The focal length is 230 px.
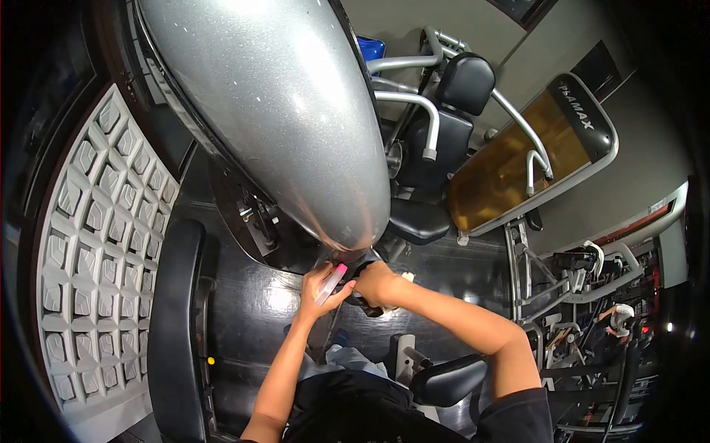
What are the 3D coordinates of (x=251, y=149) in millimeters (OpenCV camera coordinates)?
(-64, -48, 125)

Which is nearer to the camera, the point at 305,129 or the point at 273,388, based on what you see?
the point at 305,129

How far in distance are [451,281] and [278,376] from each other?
62.53 inches

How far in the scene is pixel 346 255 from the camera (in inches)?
16.69

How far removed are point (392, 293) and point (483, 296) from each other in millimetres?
1805

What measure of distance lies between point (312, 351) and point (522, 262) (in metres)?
1.89

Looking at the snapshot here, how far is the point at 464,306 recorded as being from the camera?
30.4 centimetres

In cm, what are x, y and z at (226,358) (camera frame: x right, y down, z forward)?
(-77.6, 79.4, 104.5)

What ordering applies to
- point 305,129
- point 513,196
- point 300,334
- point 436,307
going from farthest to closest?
point 513,196 > point 300,334 > point 436,307 > point 305,129

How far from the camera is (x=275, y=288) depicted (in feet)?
4.25

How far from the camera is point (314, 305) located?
40.3 cm

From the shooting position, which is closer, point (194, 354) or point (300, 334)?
point (300, 334)

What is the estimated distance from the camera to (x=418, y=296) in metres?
0.33

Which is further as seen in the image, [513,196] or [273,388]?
[513,196]

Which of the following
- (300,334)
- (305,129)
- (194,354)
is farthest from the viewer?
(194,354)

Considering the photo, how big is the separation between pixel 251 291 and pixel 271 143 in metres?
1.32

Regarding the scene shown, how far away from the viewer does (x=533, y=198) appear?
1021mm

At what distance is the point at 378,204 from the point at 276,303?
1260 millimetres

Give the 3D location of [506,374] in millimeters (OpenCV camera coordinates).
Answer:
(209, 204, 210)

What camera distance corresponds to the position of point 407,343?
1279 mm

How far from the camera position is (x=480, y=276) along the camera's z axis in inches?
68.24

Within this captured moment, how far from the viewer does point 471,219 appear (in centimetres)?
167.4

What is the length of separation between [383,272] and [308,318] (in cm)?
16.8
